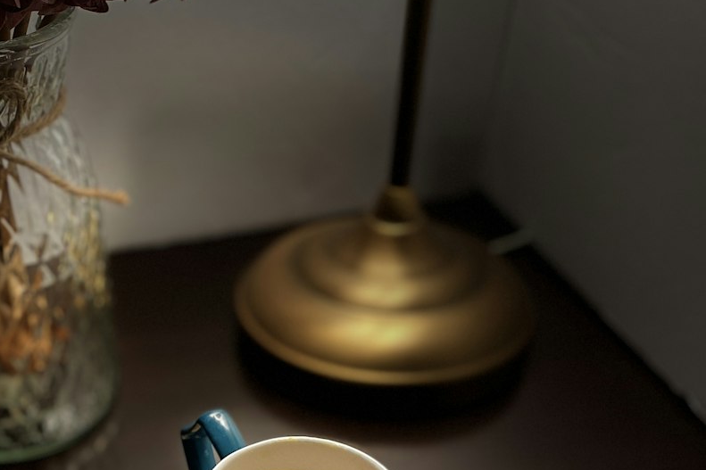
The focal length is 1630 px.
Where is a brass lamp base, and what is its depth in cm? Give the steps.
Location: (385, 300)
Edges: (237, 288), (533, 314)
Apparent span = √((533 − 237)² + (314 − 288)²) = 297 px
True span ≈ 13.1 cm
Depth = focal length × true span / apparent span = 1630 × 13.1 / 297 = 71.9 cm
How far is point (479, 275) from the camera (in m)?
0.73
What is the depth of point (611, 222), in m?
0.74
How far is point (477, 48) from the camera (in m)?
0.80
